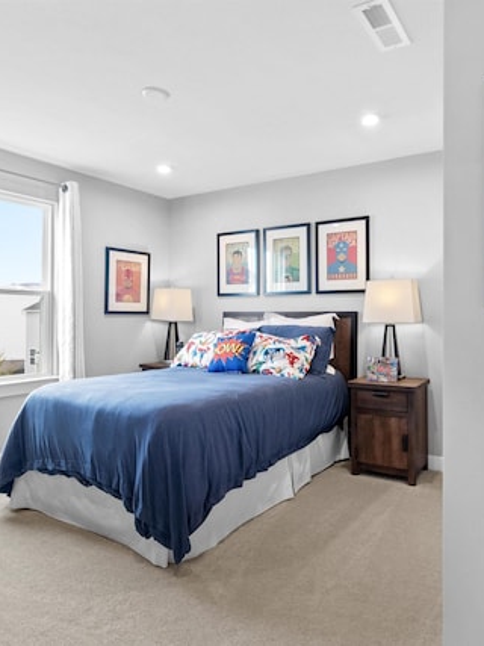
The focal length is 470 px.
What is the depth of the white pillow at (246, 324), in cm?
440.2
